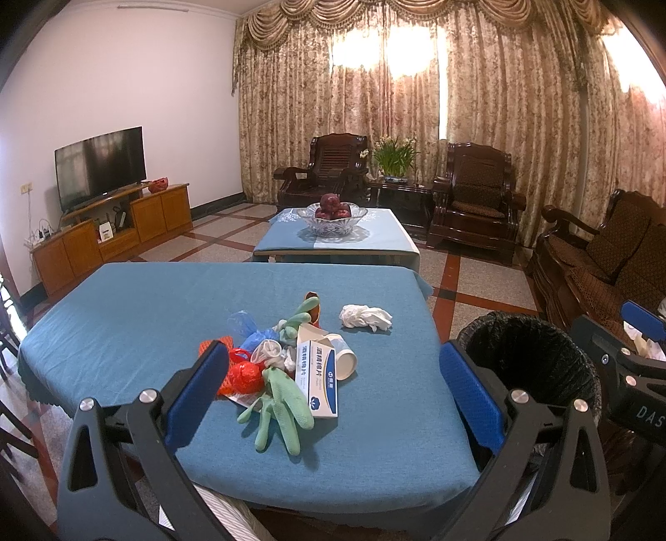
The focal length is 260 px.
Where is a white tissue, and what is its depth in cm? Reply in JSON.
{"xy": [354, 314], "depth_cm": 49.2}
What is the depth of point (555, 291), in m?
1.060
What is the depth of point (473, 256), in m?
2.007
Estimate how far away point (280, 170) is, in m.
2.589
